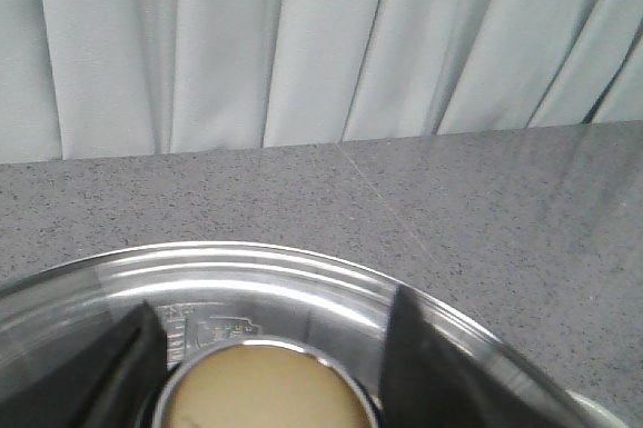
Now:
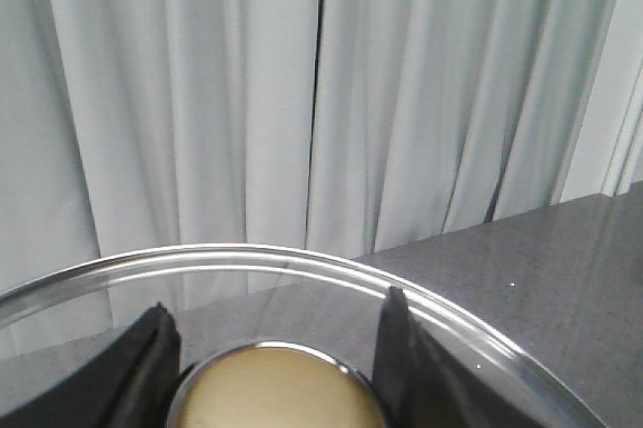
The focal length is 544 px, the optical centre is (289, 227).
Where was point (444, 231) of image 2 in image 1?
[531, 123]
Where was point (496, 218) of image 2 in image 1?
[597, 120]
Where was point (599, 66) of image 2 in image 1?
out of view
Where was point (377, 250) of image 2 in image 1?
[442, 132]
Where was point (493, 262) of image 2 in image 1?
[595, 173]
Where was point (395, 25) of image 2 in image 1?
out of view
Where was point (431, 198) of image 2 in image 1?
[532, 71]
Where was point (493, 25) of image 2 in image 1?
out of view
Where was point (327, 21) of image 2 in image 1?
out of view
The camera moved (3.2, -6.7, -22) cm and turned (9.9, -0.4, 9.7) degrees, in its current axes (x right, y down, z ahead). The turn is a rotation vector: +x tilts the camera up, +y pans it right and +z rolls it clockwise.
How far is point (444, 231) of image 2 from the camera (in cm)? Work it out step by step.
In image 1: (531, 123)
Lens distortion: small
Without the rotation = (531, 123) rotated by (-9.9, 0.4, -9.7) degrees = (517, 179)
Shift in x = 517 - 444 = 73 px
Pixels from centre = 517 - 289 = 228 px
Depth = (focal length * move right - pixels from centre * move ahead) / shift = (544 * 3.2 - 228 * (-22)) / 73 = (1740.8 - (-5016)) / 73 = 6756.8 / 73 = 92.6 cm
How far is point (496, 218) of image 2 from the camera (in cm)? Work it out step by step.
In image 1: (597, 120)
Lens distortion: small
Without the rotation = (597, 120) rotated by (-9.9, 0.4, -9.7) degrees = (580, 165)
Shift in x = 580 - 496 = 84 px
Pixels from centre = 580 - 289 = 291 px
Depth = (focal length * move right - pixels from centre * move ahead) / shift = (544 * 3.2 - 291 * (-22)) / 84 = (1740.8 - (-6402)) / 84 = 8142.8 / 84 = 96.9 cm
